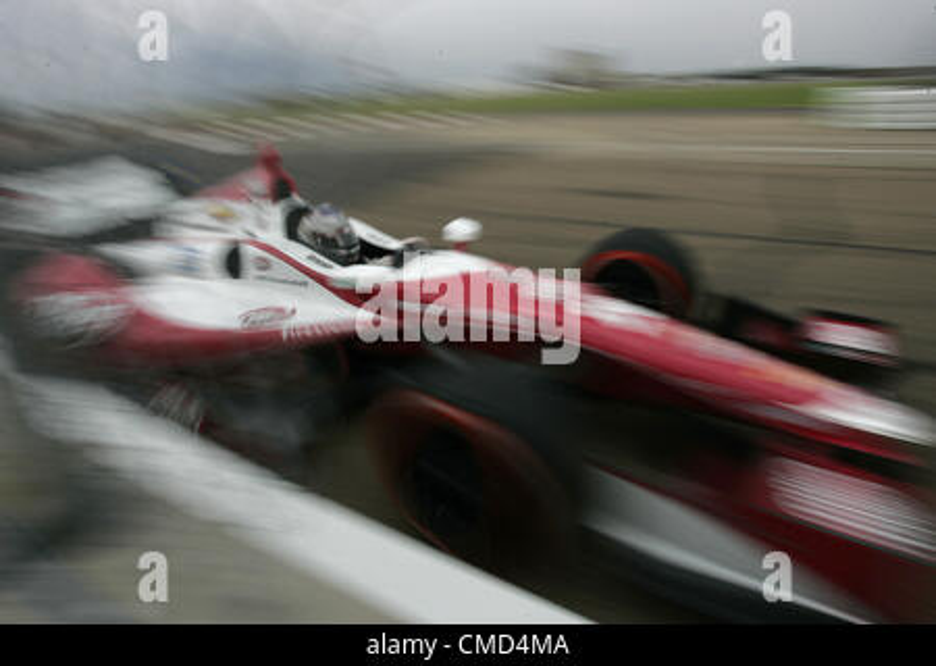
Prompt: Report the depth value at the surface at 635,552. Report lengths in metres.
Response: 2.47 metres.

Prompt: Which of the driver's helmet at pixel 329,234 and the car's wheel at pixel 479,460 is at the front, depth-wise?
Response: The car's wheel.

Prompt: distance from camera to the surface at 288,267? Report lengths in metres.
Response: 3.35 metres.

